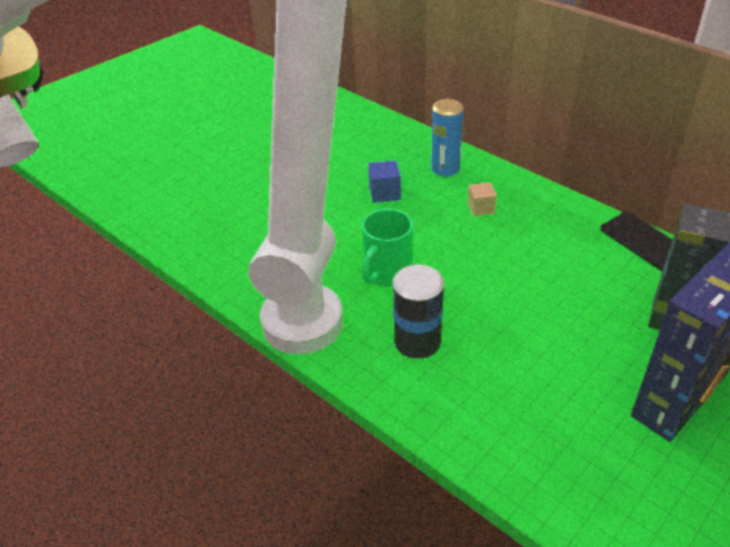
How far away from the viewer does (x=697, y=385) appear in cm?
80.6

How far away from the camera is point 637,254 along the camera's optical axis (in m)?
1.119

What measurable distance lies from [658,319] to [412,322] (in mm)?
358

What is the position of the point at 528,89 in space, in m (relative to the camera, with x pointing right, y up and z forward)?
(0.328, 0.370, 1.418)

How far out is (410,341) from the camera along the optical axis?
0.960 m

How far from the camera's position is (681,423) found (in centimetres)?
85.8

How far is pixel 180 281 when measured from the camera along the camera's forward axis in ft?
3.688

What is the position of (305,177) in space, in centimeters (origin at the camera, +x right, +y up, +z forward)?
(-6.7, 10.9, 82.0)

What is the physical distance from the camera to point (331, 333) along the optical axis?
1.001 metres

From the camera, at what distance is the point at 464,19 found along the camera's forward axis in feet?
4.729

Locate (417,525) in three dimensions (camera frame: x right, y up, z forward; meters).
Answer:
(0.125, -0.604, 1.721)

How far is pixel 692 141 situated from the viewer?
122.7 cm

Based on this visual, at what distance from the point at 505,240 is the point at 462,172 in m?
0.202

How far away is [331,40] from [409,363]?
0.455m

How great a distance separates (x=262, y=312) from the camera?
101.8cm
